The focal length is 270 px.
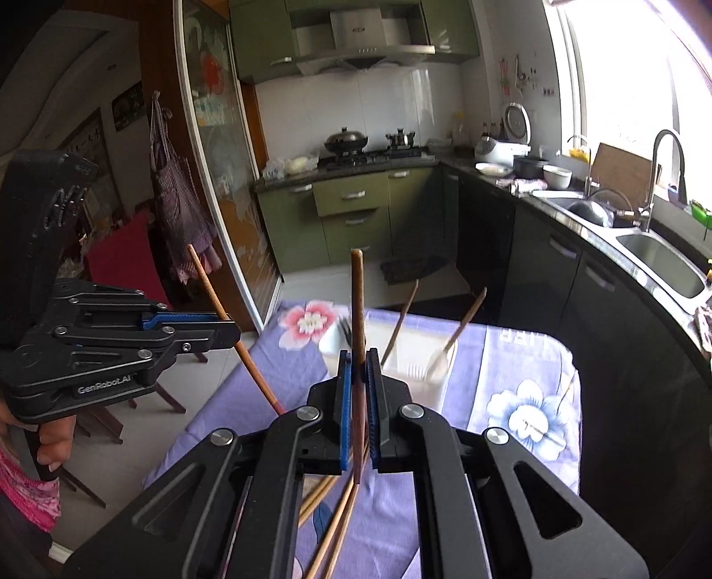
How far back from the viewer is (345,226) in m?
1.920

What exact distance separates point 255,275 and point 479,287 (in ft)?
4.597

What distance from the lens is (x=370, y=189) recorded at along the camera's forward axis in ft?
5.496

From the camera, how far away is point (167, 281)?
82.67 inches

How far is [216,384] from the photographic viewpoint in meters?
1.391

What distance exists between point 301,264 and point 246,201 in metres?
0.670

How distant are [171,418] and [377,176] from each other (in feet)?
6.331

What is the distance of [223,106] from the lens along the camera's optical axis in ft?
4.134

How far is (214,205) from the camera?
1167mm

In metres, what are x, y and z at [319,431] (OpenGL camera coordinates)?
(-0.010, -0.042, -0.077)

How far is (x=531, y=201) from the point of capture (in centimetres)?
83.3

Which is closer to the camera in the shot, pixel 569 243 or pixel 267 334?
pixel 267 334

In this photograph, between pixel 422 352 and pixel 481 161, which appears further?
pixel 481 161

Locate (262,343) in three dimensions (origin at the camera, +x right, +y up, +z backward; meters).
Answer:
(-0.194, -0.105, -0.559)

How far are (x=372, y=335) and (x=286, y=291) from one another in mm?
1849

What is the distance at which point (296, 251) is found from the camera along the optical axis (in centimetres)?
202.6

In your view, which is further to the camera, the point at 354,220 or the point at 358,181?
the point at 354,220

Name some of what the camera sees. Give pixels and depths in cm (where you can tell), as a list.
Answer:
- cloth (512,356): 42.5 cm
- white spoon (441,361): 26.1 cm
- white holder (402,375)
- reddish-brown chopstick (357,303): 11.4 cm
